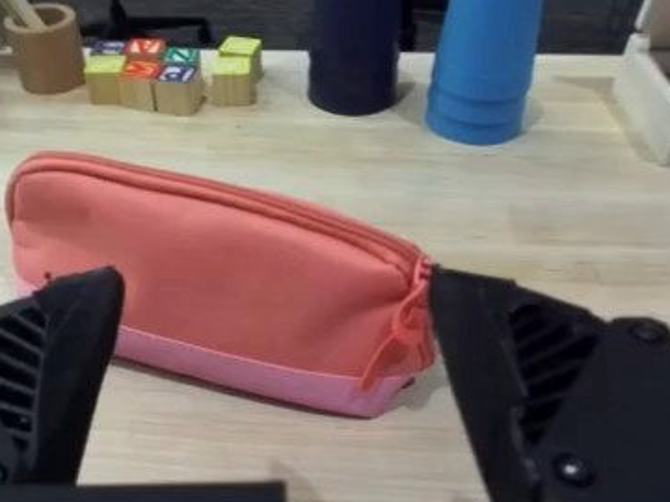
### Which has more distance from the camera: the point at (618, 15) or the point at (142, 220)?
point at (618, 15)

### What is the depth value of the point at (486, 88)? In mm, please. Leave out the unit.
497

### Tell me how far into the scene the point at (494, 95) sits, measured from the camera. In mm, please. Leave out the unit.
501

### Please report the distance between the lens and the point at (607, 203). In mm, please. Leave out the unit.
478

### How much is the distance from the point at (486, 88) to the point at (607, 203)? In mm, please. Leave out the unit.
115

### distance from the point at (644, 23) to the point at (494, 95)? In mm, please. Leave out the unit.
146

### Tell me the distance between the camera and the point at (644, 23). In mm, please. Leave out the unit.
544

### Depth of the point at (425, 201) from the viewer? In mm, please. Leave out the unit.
471

